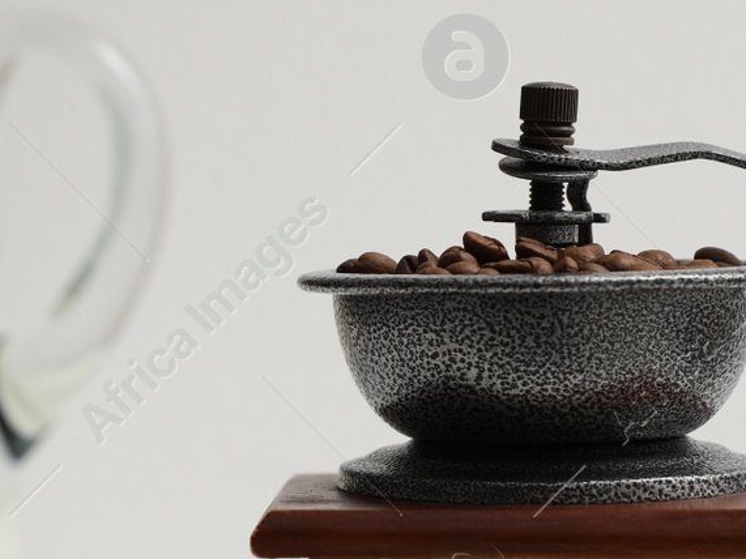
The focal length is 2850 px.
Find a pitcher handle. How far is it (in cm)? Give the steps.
Location: (89, 295)
Opposite edges: (1, 504), (118, 50)
Apparent size = sqrt((118 - 1)^2 + (504 - 50)^2) = 469 px
Real size: about 14.2 cm
Distance = focal length * real size / apparent size = 2850 * 14.2 / 469 = 86.3 cm
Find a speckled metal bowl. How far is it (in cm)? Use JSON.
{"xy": [550, 350], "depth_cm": 62.4}
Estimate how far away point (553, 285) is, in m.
0.617
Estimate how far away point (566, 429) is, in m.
0.636
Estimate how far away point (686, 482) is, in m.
0.634
